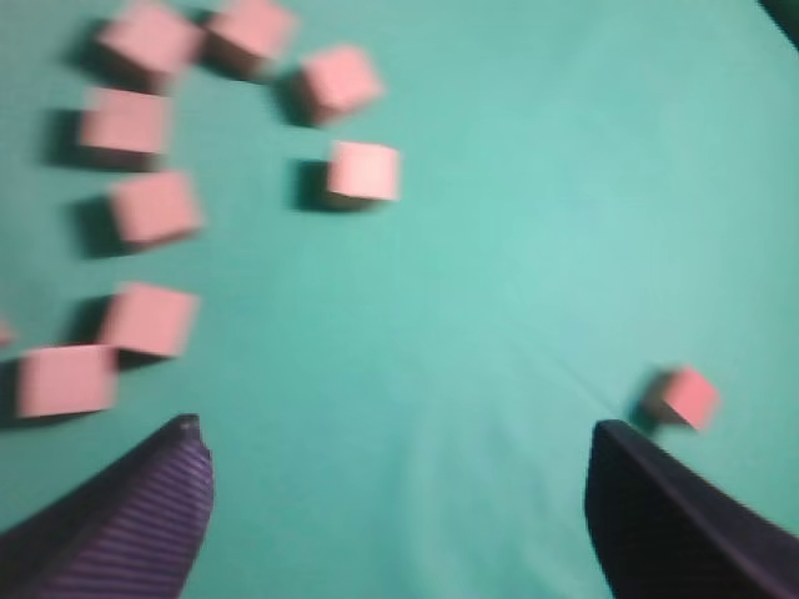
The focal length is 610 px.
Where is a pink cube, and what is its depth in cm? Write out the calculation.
Position in the image: (70, 379)
Edges: (64, 347), (67, 413)
Size in the image = sqrt((67 - 64)**2 + (413 - 347)**2) = 66 px
True size ~ 3.0 cm
Depth = focal length * true size / size in the image = 610 * 3.0 / 66 = 27.7 cm
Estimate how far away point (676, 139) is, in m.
0.455
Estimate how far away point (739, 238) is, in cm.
46.0
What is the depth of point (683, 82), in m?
0.467
